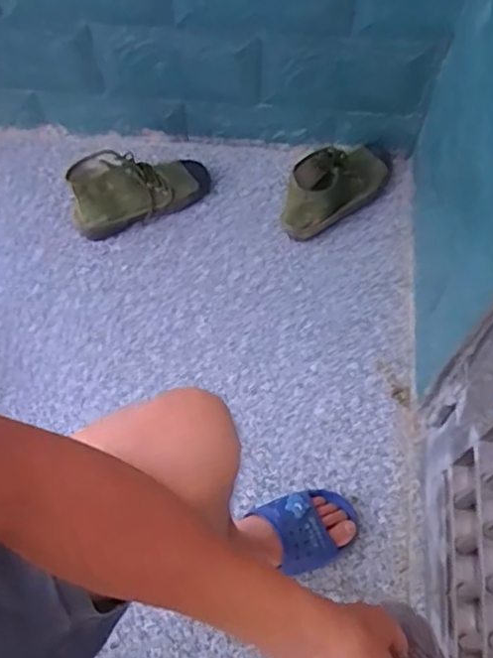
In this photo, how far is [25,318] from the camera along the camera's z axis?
3.313 feet

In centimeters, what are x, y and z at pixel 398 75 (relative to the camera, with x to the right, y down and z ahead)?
(25.6, -41.9, 106.4)

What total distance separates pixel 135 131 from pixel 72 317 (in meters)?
0.420

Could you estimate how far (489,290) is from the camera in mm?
666

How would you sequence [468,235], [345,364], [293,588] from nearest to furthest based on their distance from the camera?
[293,588]
[468,235]
[345,364]

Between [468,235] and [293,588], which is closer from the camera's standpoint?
[293,588]

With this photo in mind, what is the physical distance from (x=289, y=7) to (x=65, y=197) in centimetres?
49.4

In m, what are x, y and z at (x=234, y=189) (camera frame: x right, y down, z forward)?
(-0.023, -0.258, 1.174)

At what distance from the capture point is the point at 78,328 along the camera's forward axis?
101.0 centimetres

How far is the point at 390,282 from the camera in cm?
107.1

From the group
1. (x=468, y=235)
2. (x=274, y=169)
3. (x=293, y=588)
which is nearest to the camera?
(x=293, y=588)

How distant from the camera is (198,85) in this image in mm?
1127

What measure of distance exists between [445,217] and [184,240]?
457 mm

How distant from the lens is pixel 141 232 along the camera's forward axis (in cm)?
111.2

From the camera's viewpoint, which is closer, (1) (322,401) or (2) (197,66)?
(1) (322,401)

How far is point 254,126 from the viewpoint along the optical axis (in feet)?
3.893

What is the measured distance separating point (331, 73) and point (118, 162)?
395 millimetres

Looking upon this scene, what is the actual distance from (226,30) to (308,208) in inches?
12.32

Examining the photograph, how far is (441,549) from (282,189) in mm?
705

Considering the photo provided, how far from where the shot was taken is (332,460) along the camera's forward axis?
0.906m

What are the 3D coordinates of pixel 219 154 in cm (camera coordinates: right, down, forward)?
(-5.3, -33.5, 122.6)

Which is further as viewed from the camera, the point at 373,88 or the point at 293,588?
the point at 373,88

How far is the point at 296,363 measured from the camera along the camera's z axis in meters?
0.989
